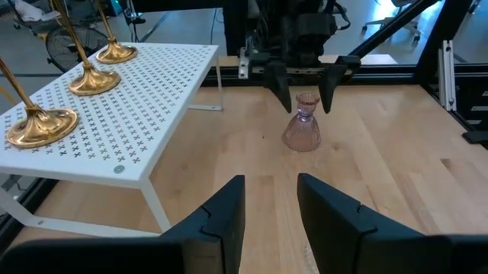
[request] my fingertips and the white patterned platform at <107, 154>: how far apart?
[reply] 195 millimetres
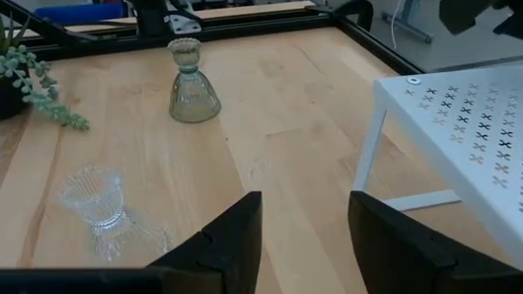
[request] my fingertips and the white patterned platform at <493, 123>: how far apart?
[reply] 141 millimetres
